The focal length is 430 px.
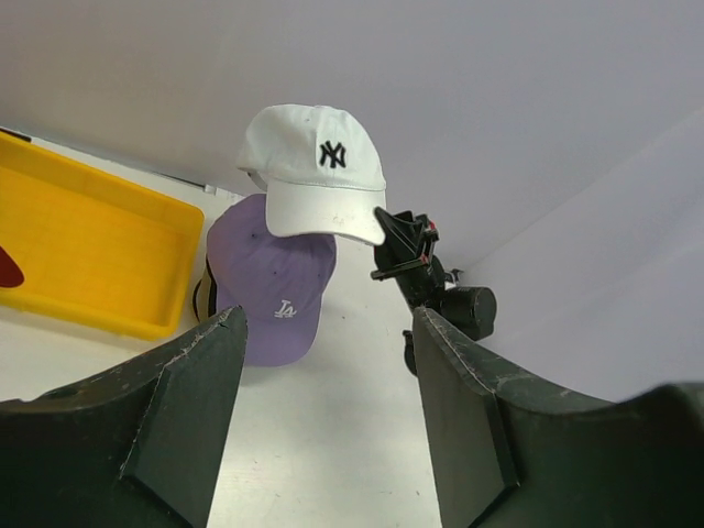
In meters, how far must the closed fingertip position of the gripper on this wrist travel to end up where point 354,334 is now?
0.738

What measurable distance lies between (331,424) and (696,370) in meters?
0.634

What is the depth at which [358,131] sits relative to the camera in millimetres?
552

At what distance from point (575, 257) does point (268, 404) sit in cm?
73.8

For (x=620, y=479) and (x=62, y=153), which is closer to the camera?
(x=620, y=479)

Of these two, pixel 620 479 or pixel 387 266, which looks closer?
pixel 620 479

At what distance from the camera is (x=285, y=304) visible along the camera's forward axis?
23.49 inches

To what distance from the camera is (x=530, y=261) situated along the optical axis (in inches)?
41.75

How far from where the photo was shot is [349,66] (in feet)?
2.276

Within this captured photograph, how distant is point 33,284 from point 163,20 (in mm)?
414

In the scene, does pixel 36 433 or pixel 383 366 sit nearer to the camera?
pixel 36 433

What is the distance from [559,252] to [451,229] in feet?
0.830

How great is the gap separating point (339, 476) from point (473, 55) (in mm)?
717

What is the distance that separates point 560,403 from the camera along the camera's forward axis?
6.7cm

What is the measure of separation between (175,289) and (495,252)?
83.1 centimetres

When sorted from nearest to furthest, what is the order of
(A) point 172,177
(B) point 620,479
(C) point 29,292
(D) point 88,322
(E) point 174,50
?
1. (B) point 620,479
2. (C) point 29,292
3. (D) point 88,322
4. (E) point 174,50
5. (A) point 172,177

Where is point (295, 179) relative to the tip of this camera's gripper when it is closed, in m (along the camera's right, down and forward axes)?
(-0.053, -0.123, 0.373)

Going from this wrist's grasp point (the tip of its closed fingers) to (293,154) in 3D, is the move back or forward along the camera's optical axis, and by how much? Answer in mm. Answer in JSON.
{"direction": "forward", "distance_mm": 376}

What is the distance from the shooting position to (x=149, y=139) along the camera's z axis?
772 mm

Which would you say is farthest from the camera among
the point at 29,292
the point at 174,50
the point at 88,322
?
the point at 174,50

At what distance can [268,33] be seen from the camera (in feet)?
2.093

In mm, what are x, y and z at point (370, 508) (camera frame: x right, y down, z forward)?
(43, 390, 696)

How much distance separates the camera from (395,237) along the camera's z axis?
0.544 metres

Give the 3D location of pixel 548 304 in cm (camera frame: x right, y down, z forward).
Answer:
(47.3, 8.3, 99.2)

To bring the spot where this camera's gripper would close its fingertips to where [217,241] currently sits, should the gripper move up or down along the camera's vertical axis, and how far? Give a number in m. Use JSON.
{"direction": "up", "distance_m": 0.054}

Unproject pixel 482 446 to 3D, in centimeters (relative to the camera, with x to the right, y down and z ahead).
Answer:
(2.4, 3.1, 7.4)

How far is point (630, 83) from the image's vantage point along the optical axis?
0.761 metres
